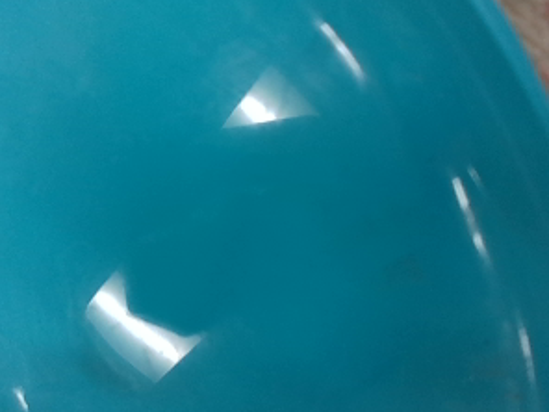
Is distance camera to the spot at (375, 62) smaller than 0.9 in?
no
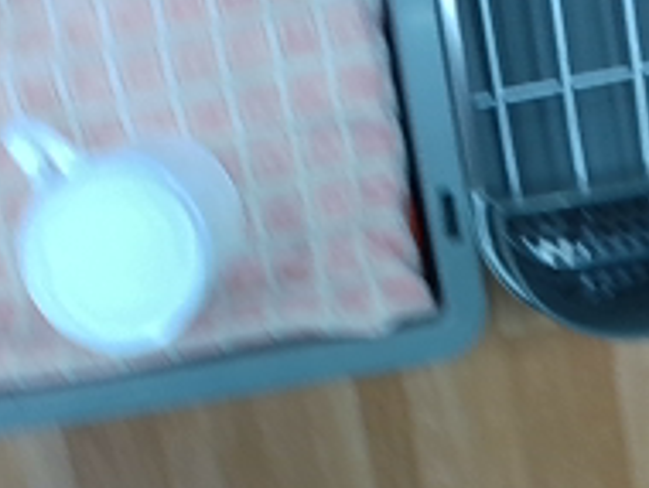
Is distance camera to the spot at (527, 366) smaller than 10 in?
no
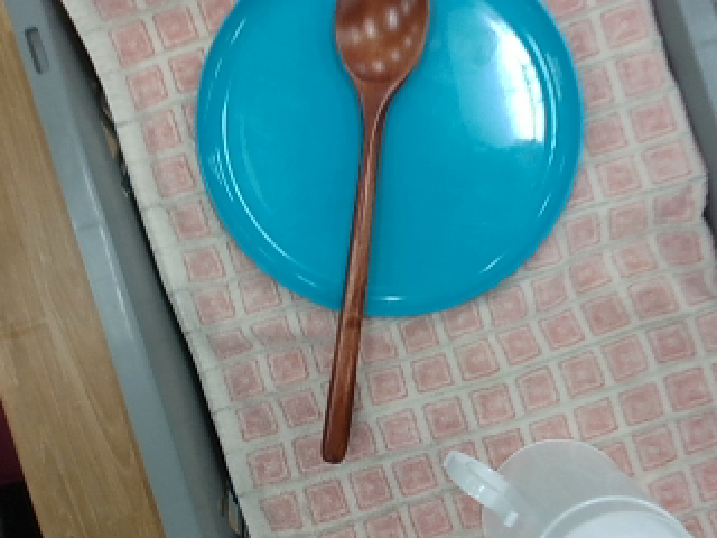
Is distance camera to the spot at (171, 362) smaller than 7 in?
no
